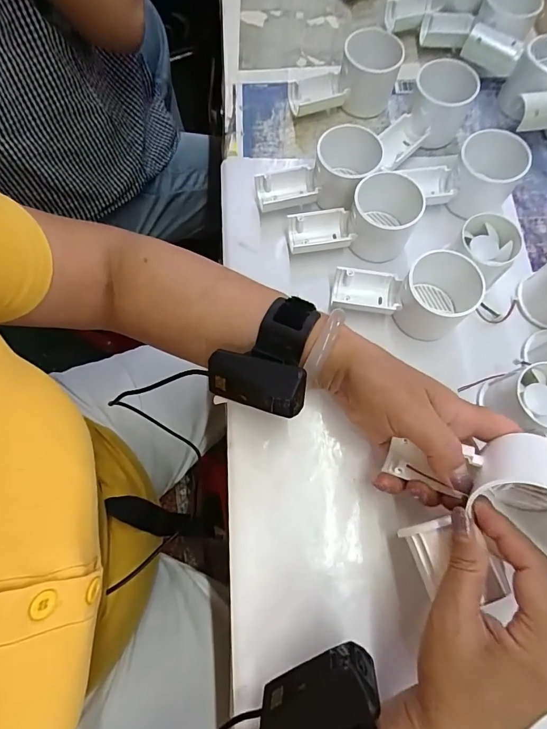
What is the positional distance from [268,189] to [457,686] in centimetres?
38.6

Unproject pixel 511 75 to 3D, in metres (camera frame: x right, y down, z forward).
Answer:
(0.257, -0.311, 0.421)

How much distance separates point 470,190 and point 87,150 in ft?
1.52

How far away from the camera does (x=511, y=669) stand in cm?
18.7

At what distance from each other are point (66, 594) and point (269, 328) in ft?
0.64

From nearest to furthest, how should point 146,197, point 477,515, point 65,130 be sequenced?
point 477,515
point 65,130
point 146,197

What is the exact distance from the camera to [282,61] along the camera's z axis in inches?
17.89

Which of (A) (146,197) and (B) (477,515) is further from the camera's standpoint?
(A) (146,197)

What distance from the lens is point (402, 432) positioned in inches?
9.52

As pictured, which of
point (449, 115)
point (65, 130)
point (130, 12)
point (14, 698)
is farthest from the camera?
point (65, 130)

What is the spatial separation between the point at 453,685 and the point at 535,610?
0.06 metres

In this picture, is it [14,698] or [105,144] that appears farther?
[105,144]

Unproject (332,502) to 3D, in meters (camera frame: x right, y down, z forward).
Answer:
(0.046, 0.108, 0.307)

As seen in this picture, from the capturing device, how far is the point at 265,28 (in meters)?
0.48

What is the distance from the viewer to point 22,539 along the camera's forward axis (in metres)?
0.20

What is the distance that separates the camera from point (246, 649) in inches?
10.96

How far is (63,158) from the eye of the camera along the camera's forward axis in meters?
0.50

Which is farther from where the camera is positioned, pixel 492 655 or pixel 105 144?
pixel 105 144

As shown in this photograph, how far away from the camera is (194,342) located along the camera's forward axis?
31.3cm

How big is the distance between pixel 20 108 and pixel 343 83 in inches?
13.97

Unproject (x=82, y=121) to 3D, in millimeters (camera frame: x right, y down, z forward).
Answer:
(-237, -302, 493)

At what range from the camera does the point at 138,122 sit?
1.841ft

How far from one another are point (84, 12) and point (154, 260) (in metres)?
0.36
